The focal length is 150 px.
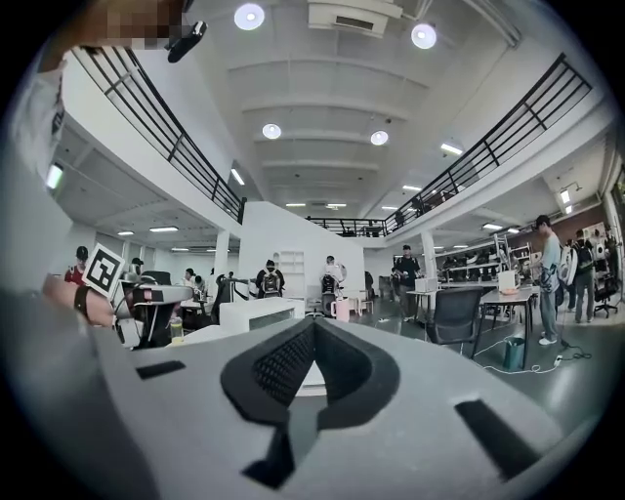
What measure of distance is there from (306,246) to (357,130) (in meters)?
4.668

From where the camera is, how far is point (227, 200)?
13.280 ft

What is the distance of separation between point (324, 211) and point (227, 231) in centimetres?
729.9

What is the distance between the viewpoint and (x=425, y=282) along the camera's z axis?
8.055ft

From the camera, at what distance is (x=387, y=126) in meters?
4.097

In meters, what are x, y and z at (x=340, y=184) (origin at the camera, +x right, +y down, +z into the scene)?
(1.417, -3.262, 7.440)

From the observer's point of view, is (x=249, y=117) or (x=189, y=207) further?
(x=249, y=117)

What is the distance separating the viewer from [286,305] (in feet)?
2.552

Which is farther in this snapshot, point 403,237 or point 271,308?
point 403,237

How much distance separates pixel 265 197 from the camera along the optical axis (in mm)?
7260

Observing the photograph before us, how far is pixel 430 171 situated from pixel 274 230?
6900 millimetres

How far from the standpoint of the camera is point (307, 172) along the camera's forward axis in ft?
21.904

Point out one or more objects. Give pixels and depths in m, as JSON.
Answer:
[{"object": "oven", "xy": [256, 315], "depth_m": 0.594}]

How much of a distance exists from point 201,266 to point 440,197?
9711 mm

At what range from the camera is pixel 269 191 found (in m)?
7.582

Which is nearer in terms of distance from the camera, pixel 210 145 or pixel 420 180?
pixel 210 145

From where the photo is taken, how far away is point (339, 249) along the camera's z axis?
15.188 ft

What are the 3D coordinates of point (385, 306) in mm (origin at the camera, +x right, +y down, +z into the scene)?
(2698, 2296, 5010)
